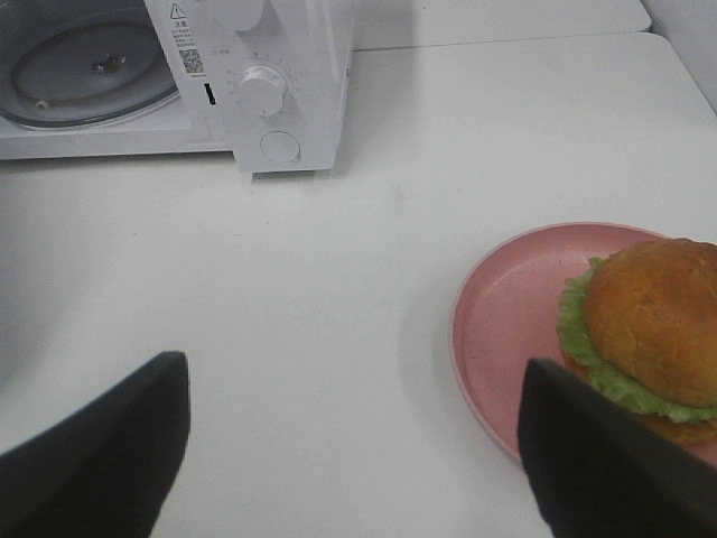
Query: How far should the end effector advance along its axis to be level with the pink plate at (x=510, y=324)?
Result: 24.7 cm
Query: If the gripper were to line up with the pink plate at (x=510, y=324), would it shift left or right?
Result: right
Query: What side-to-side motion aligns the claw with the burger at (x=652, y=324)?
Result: right 15.5 cm
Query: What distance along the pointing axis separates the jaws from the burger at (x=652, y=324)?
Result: 15.5 cm
